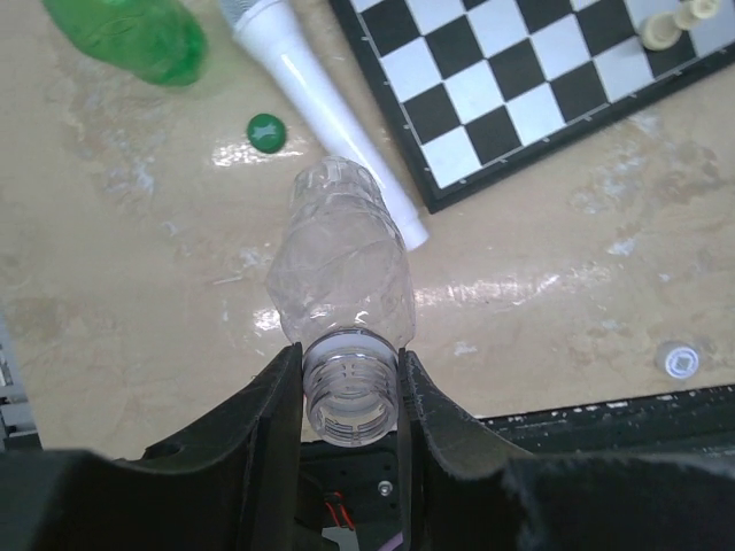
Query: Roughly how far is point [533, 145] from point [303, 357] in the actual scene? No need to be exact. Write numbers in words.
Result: twenty-eight centimetres
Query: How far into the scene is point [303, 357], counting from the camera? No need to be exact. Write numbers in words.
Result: thirteen centimetres
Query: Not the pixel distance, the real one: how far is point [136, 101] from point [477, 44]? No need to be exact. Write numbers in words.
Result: twenty-seven centimetres
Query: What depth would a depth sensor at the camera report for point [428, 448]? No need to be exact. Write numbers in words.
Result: seven centimetres
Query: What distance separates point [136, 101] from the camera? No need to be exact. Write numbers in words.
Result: thirty-six centimetres
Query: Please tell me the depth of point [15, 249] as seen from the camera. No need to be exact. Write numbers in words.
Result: thirty-eight centimetres
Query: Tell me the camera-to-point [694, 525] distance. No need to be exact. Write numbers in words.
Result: three centimetres
